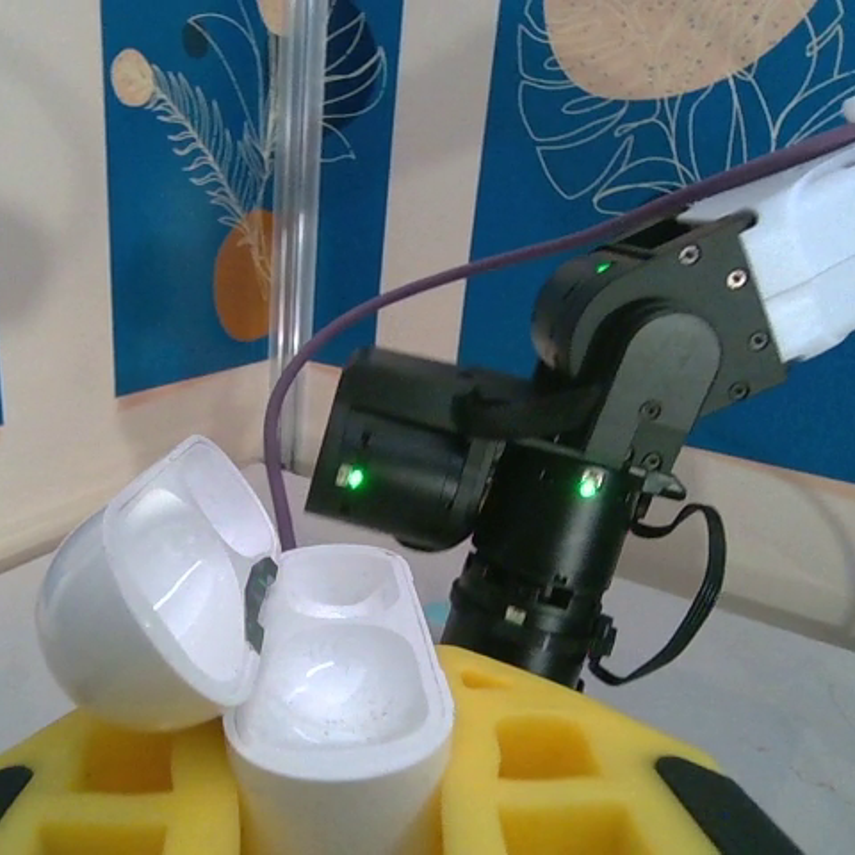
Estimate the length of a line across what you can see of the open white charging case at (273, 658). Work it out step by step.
Actual size ≈ 3.7 cm
Endpoints: (97, 514), (435, 790)
Size in pixels = √((435 - 97)² + (790 - 514)²) = 436 px
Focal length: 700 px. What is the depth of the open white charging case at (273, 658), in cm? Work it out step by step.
Depth = focal length × actual size / size in pixels = 700 × 3.7 / 436 = 5.9 cm
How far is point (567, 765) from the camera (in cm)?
6.9
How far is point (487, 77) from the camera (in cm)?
72.8
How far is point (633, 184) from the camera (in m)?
0.672
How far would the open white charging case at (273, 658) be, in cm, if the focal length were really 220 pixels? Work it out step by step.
Depth = focal length × actual size / size in pixels = 220 × 3.7 / 436 = 1.9 cm
